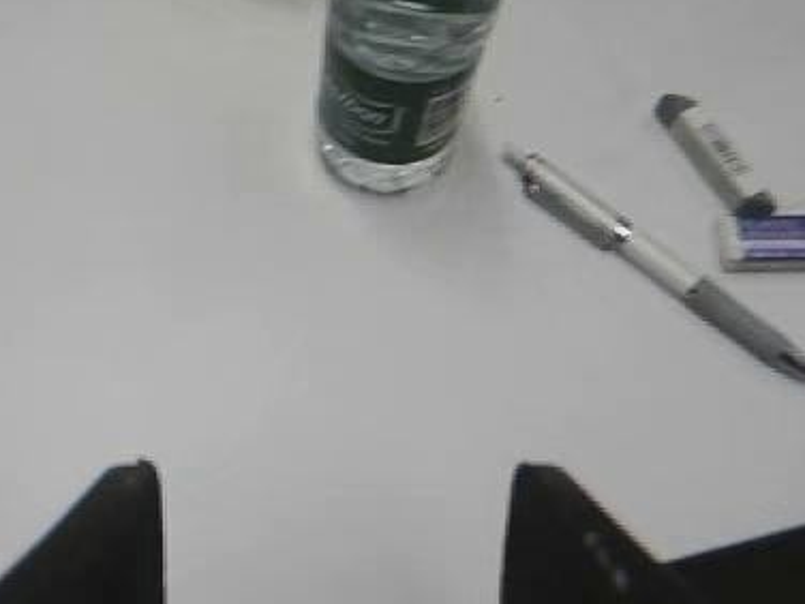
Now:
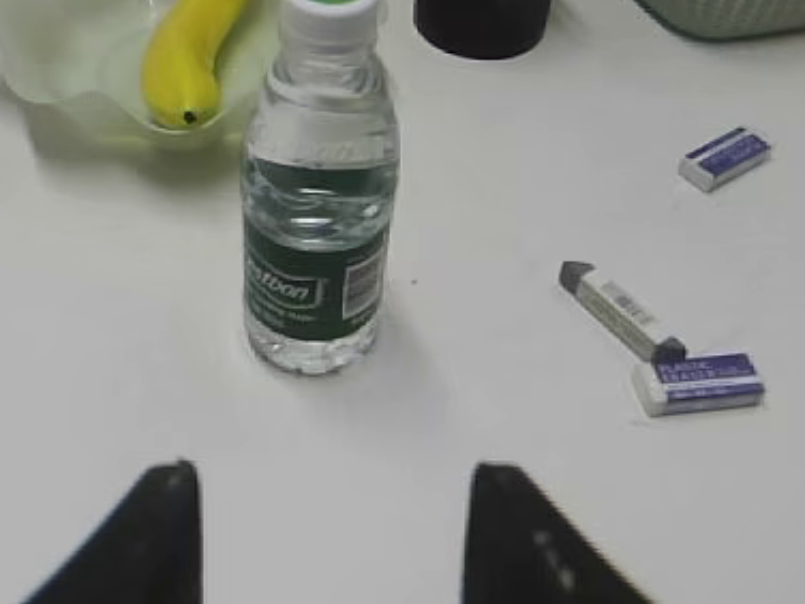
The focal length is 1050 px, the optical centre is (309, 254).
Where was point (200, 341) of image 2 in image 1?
[270, 144]
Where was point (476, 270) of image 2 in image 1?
[568, 92]
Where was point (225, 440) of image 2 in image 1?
[286, 252]
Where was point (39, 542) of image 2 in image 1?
[100, 336]
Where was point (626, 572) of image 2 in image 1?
[667, 431]
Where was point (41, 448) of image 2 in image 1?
[106, 241]
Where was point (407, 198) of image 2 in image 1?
out of view
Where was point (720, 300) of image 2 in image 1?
out of view
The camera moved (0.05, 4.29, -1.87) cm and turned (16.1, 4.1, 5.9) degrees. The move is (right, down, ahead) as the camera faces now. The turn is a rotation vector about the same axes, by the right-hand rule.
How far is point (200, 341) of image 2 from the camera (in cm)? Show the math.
In image 1: (270, 144)
Lens distortion: small
Without the rotation = (270, 144) rotated by (-16.1, -4.1, -5.9) degrees = (197, 450)
Disparity in y = 450 - 341 = 109 px
Pixels from centre = 450 - 254 = 196 px
Depth = (focal length × move down - pixels from centre × move ahead) / disparity = (1050 × 4.29 - 196 × (-1.87)) / 109 = (4504.5 - (-366.52)) / 109 = 4871.02 / 109 = 44.7 cm
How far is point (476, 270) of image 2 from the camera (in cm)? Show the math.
In image 1: (568, 92)
Lens distortion: small
Without the rotation = (568, 92) rotated by (-16.1, -4.1, -5.9) degrees = (485, 367)
Disparity in y = 367 - 270 = 97 px
Pixels from centre = 367 - 254 = 113 px
Depth = (focal length × move down - pixels from centre × move ahead) / disparity = (1050 × 4.29 - 113 × (-1.87)) / 97 = (4504.5 - (-211.31)) / 97 = 4715.81 / 97 = 48.6 cm
